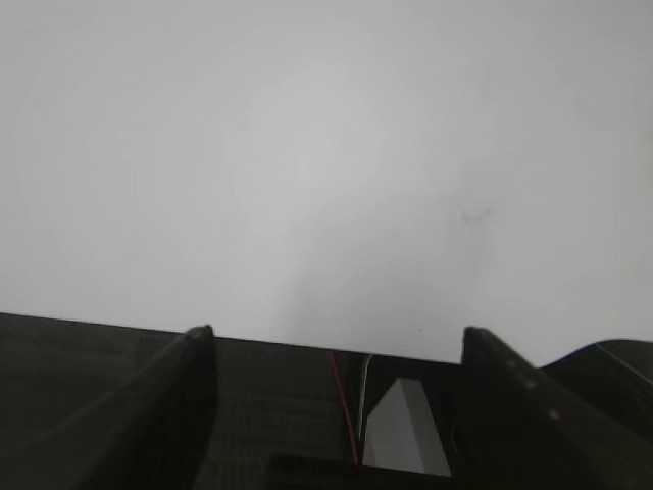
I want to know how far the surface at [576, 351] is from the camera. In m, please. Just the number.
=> 0.288
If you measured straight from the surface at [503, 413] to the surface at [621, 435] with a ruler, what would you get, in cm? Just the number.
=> 2.2
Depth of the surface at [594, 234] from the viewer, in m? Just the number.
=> 0.293
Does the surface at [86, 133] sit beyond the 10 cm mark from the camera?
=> Yes.
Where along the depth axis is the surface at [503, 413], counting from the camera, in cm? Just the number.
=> 9.3
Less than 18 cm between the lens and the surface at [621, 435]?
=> Yes.
